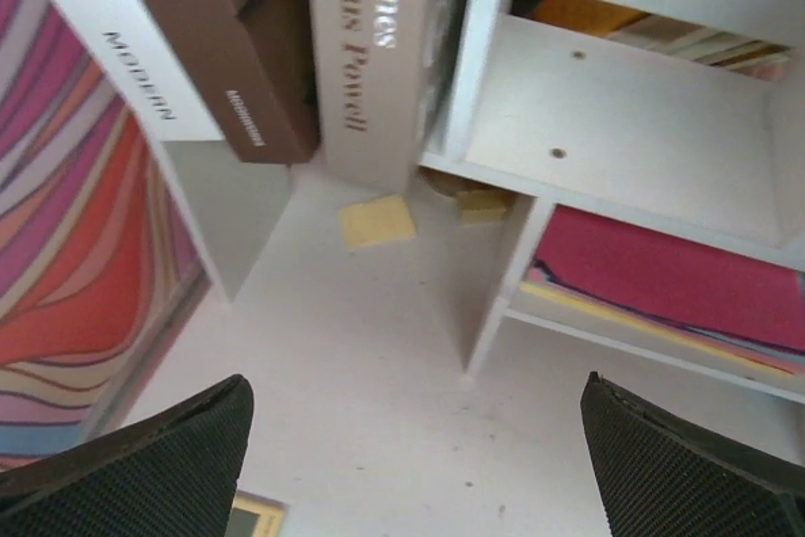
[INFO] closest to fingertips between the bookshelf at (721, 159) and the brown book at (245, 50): the brown book
